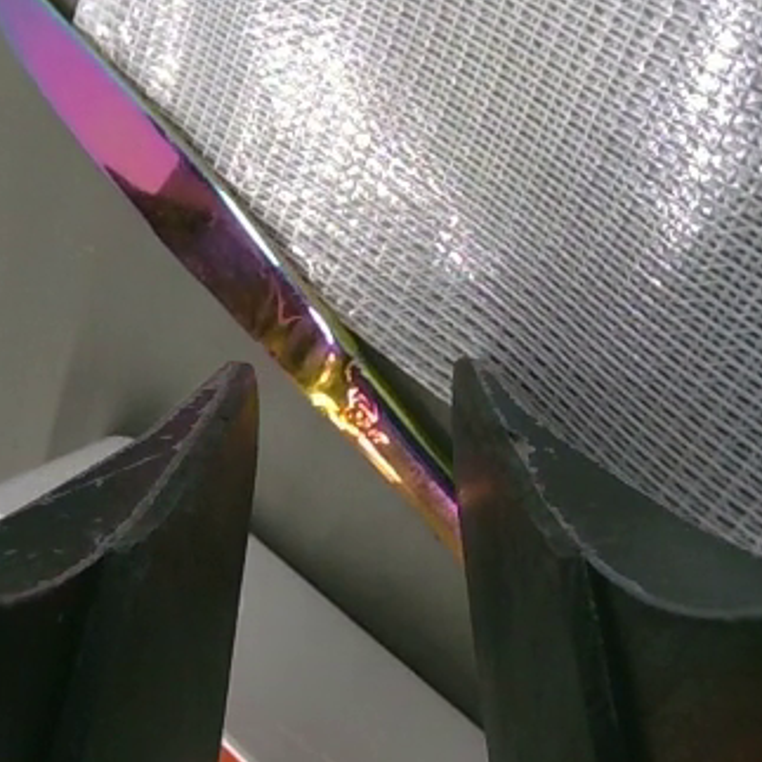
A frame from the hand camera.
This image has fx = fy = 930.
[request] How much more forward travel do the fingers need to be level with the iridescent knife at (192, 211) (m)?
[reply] 0.038
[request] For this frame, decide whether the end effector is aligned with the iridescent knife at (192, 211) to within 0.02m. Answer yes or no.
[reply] no
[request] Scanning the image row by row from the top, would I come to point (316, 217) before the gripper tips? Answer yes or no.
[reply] yes
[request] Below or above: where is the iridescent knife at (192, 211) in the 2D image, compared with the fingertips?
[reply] above
